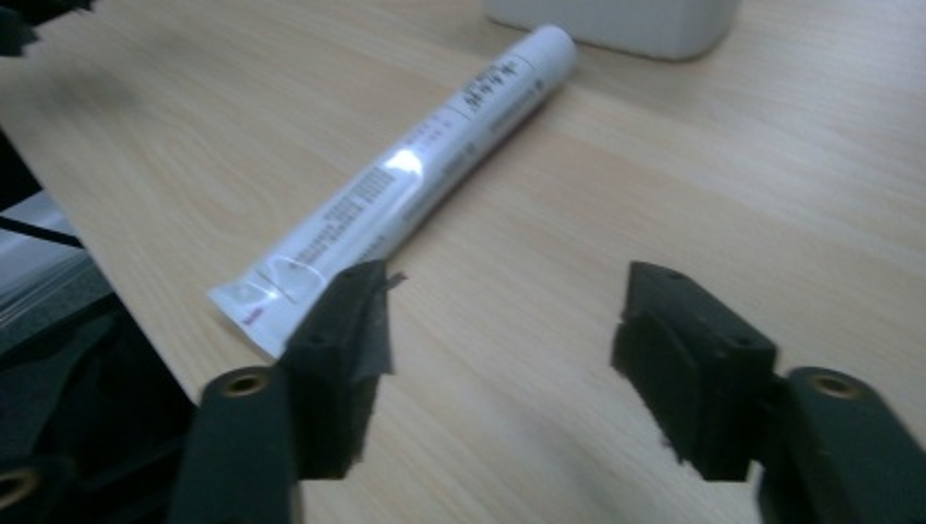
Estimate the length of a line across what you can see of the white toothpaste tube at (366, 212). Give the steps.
True span ≈ 19.3 cm
Endpoints: (241, 325), (564, 34)
Span in pixels = √((564 − 241)² + (325 − 34)²) = 435 px
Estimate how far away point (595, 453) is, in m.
0.14
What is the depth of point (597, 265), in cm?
17.8
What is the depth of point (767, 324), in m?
0.15
